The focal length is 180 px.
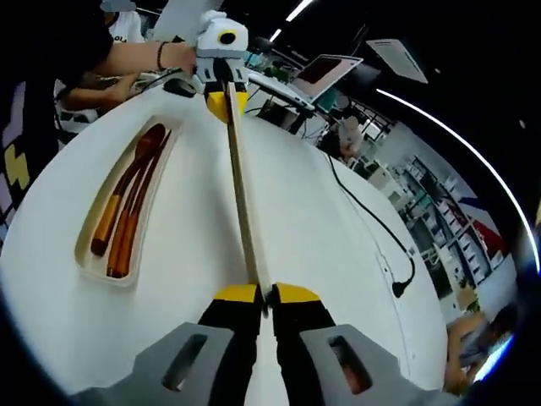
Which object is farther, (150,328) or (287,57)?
(287,57)

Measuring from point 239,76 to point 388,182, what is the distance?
3.235 meters

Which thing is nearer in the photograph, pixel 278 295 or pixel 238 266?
pixel 278 295

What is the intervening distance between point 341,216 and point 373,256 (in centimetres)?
11.2

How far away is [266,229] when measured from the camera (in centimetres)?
21.0

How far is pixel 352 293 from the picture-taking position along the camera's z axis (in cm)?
20.8

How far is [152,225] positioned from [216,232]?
2.54 inches

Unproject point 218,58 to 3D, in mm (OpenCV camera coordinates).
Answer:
(-79, -228, 207)

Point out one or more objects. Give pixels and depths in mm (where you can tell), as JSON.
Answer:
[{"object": "laptop", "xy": [317, 72], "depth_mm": 534}, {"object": "cutlery case", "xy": [108, 227]}]

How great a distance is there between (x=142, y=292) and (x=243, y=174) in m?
0.125

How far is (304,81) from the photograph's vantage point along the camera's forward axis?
56.9cm

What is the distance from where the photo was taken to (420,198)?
2.597 metres

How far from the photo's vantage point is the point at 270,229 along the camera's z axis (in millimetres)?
214

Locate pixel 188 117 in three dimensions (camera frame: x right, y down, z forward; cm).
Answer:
(-16.0, -17.0, 30.0)

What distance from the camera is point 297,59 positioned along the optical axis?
3.688m

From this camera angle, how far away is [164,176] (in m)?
0.179

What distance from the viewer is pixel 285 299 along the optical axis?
3.28 inches

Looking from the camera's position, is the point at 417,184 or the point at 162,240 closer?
the point at 162,240
